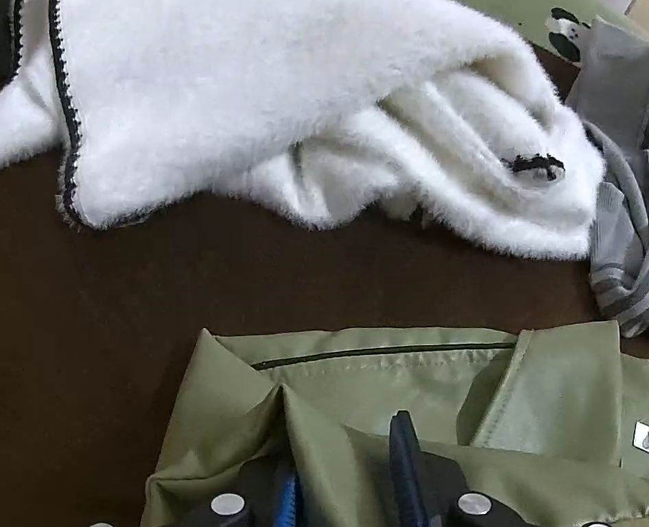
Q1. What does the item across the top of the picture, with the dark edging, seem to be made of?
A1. Soft, fluffy fleece-like fabric

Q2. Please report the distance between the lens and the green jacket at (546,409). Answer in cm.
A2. roughly 16.6 centimetres

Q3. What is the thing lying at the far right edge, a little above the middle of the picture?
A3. It looks like a crumpled grey piece of fabric with darker stripes, only partly in view.

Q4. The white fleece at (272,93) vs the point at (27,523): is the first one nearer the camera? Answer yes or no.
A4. no

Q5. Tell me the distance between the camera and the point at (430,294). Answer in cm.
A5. roughly 22.3 centimetres

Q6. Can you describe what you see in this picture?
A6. Several pieces of clothing or cloth lie on a dark brown surface, including a fuzzy white one with dark trim, an olive-green one and a grey striped one, with your black gripper fingers at the bottom by the green fabric.

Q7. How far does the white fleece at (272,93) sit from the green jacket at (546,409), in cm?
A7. roughly 20.7 centimetres

